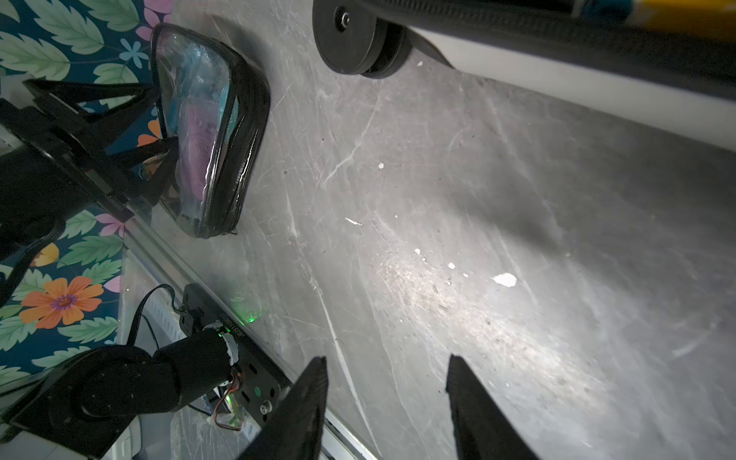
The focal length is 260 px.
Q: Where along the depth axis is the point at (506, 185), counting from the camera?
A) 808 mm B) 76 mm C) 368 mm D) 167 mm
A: D) 167 mm
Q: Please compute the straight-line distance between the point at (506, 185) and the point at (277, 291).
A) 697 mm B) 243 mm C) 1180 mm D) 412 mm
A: B) 243 mm
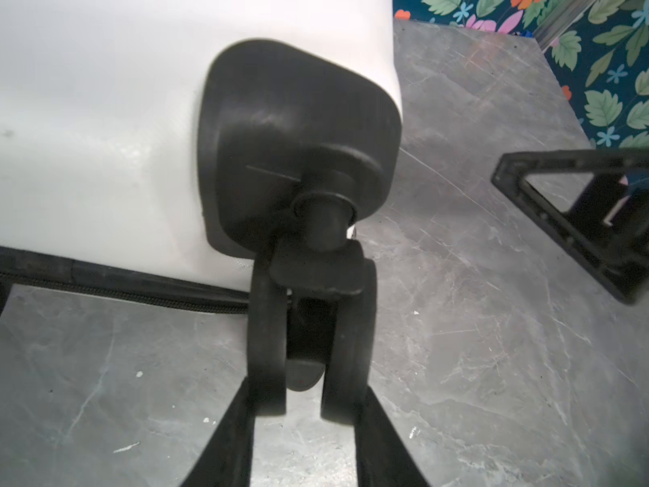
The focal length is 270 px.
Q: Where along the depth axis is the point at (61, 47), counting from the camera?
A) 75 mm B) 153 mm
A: A) 75 mm
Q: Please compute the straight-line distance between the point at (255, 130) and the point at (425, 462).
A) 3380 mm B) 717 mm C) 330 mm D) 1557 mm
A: C) 330 mm
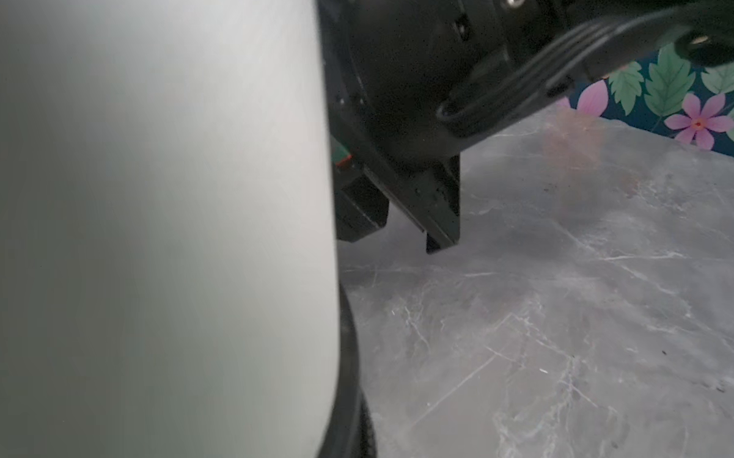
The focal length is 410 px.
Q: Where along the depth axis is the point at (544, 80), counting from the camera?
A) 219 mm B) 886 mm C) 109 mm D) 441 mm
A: C) 109 mm
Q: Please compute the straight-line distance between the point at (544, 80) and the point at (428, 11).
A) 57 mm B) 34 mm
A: B) 34 mm
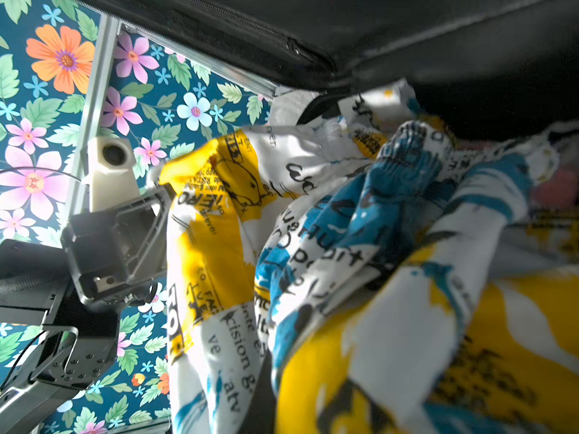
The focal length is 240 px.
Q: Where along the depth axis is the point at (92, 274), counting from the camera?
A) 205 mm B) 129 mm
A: A) 205 mm
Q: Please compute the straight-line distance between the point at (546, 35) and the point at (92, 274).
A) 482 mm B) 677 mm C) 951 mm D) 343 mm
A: D) 343 mm
